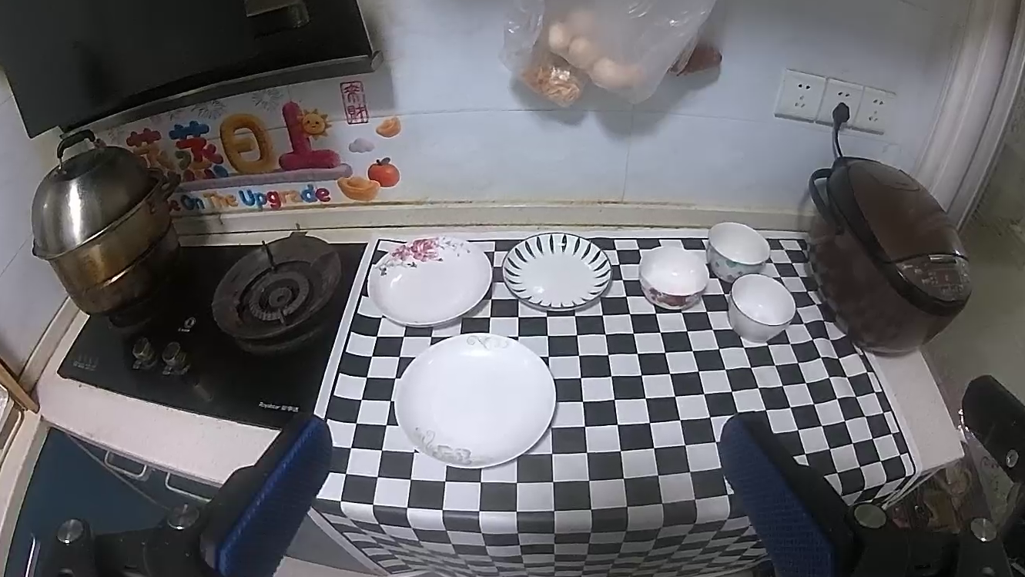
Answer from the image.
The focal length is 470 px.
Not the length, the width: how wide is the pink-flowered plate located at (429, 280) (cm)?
19.5 centimetres
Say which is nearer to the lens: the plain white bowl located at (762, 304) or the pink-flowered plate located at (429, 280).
the plain white bowl
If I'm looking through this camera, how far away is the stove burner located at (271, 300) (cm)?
68.9 centimetres
